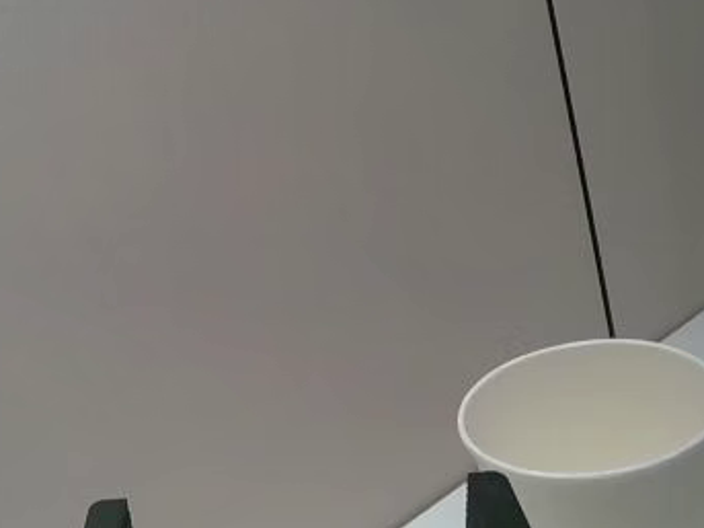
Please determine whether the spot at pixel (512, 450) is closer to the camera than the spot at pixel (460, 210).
Yes.
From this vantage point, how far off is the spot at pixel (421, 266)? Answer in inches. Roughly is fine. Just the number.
16
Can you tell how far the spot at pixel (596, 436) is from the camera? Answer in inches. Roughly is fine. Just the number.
13
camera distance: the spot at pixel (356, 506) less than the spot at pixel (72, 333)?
No.
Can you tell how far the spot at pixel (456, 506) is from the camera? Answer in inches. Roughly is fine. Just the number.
17
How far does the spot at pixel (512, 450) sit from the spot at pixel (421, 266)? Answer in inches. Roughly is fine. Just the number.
5
